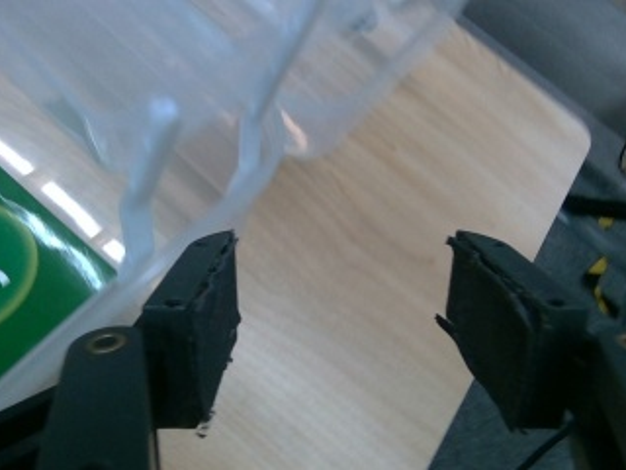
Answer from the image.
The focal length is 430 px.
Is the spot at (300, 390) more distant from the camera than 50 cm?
no
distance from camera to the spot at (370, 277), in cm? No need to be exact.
29 cm
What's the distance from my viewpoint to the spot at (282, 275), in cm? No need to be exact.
27 cm
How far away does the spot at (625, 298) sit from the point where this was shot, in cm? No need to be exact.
119 cm
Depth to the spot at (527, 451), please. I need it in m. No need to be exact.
0.94 m
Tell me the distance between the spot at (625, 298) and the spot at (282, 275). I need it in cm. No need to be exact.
129 cm
